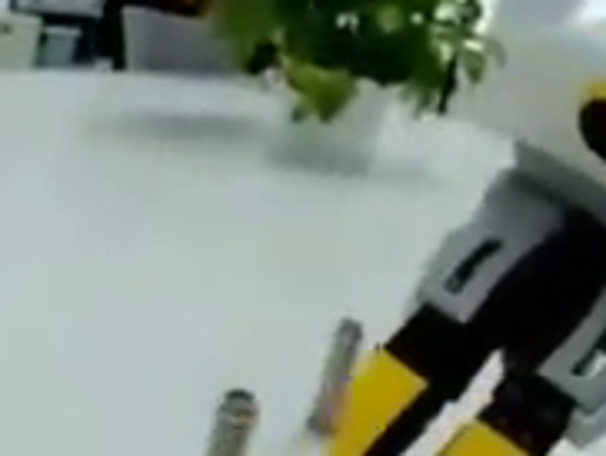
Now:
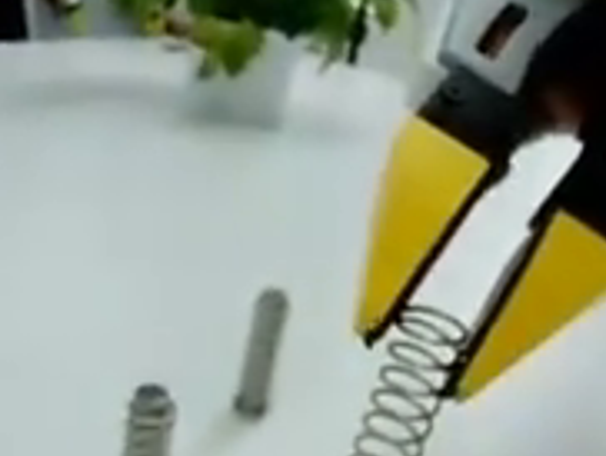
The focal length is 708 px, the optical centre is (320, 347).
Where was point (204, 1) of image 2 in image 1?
[302, 47]
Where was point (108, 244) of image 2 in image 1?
[200, 270]
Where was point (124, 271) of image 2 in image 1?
[214, 295]
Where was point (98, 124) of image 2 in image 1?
[194, 157]
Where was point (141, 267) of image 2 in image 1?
[230, 293]
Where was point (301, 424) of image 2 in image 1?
hidden
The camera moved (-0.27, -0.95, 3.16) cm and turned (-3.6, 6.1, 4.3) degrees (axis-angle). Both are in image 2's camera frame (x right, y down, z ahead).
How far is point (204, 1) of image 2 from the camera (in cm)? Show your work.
In image 1: (302, 47)
Lens distortion: too large to triangulate
Depth ~ 77.0 cm
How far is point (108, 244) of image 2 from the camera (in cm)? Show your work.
In image 1: (200, 270)
Lens distortion: too large to triangulate
Depth ~ 44.2 cm
